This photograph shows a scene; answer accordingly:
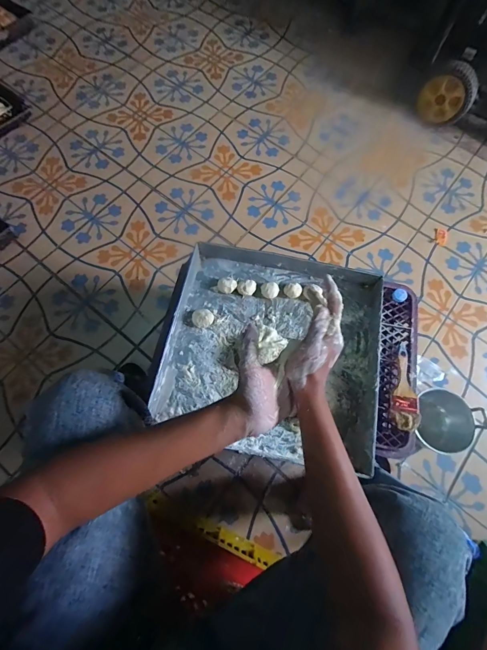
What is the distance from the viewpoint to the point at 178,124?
1.302 meters

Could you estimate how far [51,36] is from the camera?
1.422m

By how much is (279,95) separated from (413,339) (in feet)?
4.368

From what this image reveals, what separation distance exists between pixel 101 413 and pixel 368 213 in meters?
1.141

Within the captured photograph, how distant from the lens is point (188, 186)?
1.206 metres

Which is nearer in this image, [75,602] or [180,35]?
[75,602]

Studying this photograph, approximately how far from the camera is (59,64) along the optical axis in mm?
1407

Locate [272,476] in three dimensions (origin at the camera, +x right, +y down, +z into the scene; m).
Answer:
(0.085, 0.442, 0.880)

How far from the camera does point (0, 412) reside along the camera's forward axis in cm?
96.8

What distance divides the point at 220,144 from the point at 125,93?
20.78 inches

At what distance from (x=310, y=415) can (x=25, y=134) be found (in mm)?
1593

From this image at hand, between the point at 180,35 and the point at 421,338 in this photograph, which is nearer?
the point at 421,338

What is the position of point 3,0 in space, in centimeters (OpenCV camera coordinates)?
(-114.4, -154.2, 143.6)

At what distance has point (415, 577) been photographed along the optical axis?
0.346 m

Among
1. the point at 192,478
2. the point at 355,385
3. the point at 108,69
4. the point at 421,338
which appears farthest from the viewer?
the point at 108,69

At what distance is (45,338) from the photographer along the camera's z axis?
1005mm

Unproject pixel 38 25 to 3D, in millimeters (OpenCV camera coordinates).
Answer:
(-976, -1421, 1435)

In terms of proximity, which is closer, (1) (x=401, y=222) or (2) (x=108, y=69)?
(1) (x=401, y=222)

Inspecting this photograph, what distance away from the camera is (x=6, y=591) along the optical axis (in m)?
0.344

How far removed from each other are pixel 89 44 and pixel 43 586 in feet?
6.708

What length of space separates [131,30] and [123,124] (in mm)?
632

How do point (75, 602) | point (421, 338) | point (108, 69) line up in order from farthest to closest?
point (108, 69), point (421, 338), point (75, 602)

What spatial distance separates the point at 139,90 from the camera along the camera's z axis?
1368 mm
